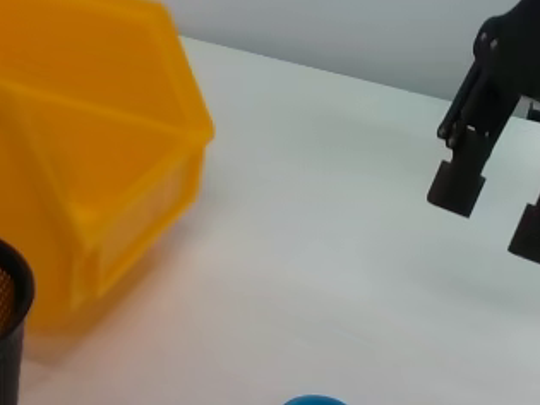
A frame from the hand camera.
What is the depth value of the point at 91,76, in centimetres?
Somewhere near 54.3 centimetres.

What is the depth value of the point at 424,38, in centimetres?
Somewhere near 83.4 centimetres.

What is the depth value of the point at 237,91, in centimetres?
Somewhere near 76.2 centimetres.

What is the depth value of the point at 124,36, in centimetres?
Somewhere near 52.9 centimetres.

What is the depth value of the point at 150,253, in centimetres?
Somewhere near 54.4 centimetres.

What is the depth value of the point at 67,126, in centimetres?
Somewhere near 55.5 centimetres.

